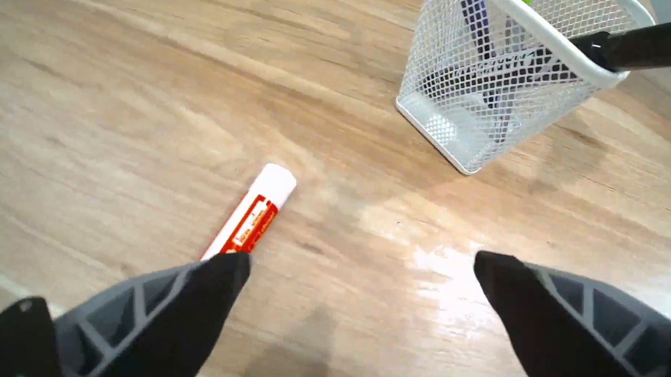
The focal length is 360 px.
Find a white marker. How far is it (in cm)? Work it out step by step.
Pixel: (254, 218)
Edges: (235, 208), (266, 229)
Apparent span = √((266 − 235)² + (229 − 208)²) = 37 px
Actual span ≈ 1.7 cm
Depth = focal length × actual span ÷ apparent span = 360 × 1.7 ÷ 37 = 16.5 cm
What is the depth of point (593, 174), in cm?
25.4
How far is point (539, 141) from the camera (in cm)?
25.6
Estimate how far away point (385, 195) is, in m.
0.201
